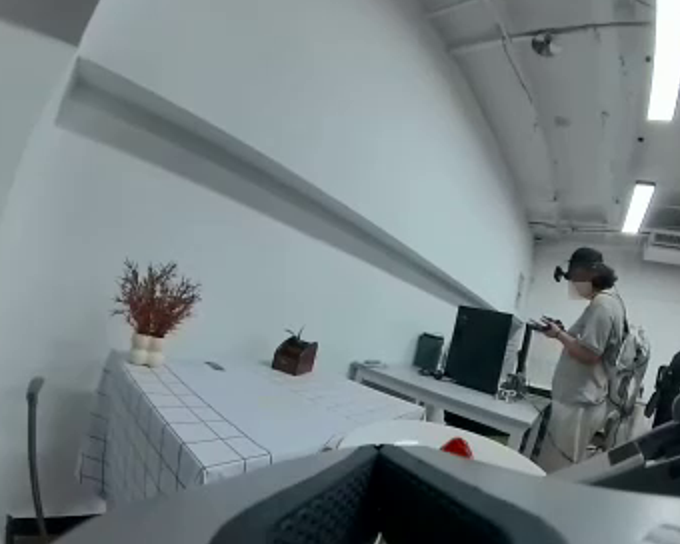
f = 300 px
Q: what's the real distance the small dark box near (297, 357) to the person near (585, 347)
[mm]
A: 1321 mm
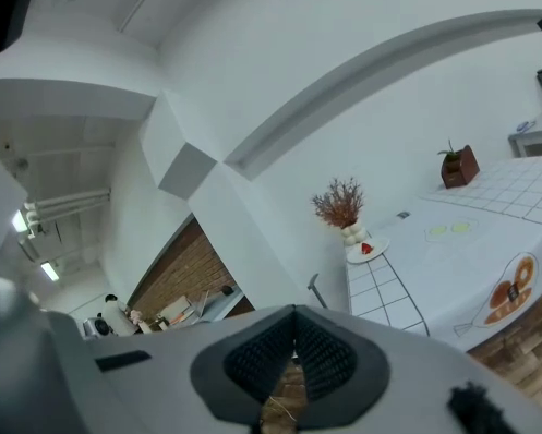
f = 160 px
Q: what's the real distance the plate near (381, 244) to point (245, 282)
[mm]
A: 827 mm
